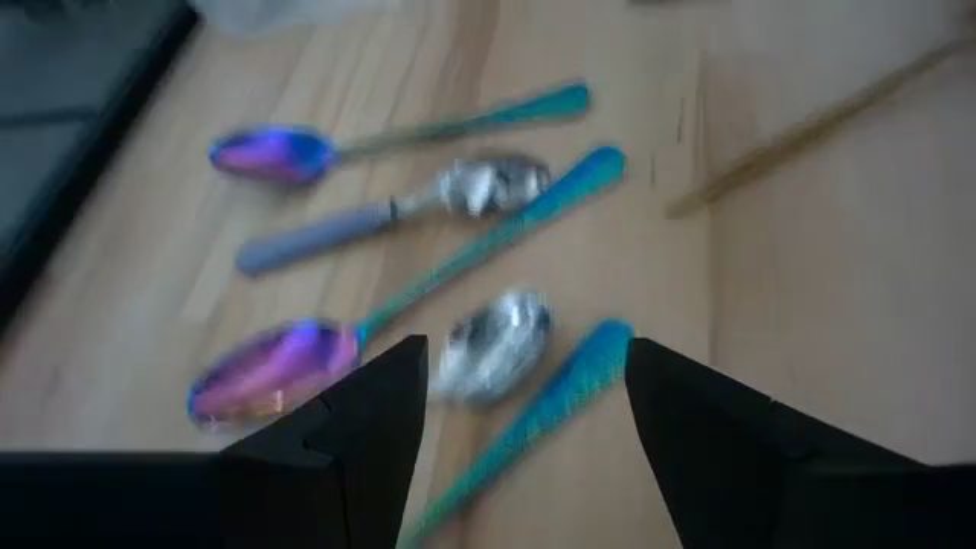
Q: Which way and how far, on each of its three axes, should the hand travel to reach the teal-handled spoon at (x=285, y=365)?
A: Left 90 millimetres / down 42 millimetres / forward 72 millimetres
Q: Give the horizontal offset in the image from the fingertips to the teal handle at (x=595, y=174).
A: Right 35 millimetres
Q: The teal handle at (x=595, y=174): how far in front of the fingers, along the direction the hand points?
A: 122 millimetres
